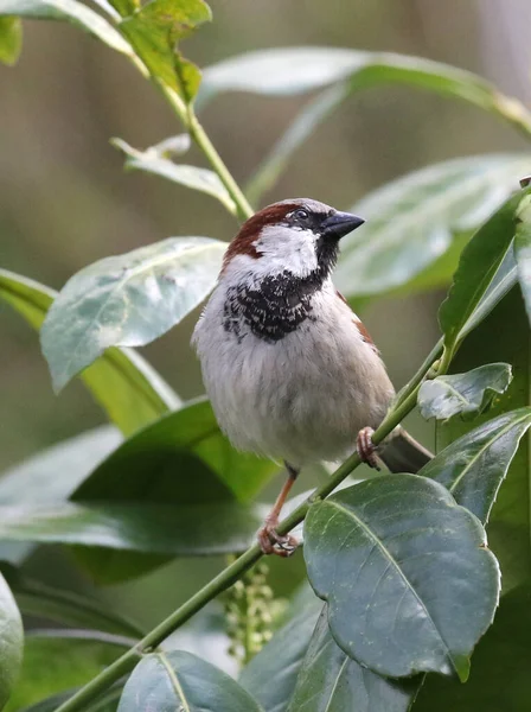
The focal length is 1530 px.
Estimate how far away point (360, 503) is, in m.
0.353
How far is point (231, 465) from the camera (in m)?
0.496
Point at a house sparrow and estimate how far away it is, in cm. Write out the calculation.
Location: (295, 351)
Edge pixels: (270, 205), (292, 551)
Size in the image = √((292 - 270)² + (551 - 205)²) = 347 px
Physical size ≈ 11.0 cm
Distance from the camera = focal length · physical size / size in the image = 1530 · 11.0 / 347 = 48.5 cm
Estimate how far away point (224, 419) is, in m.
0.468
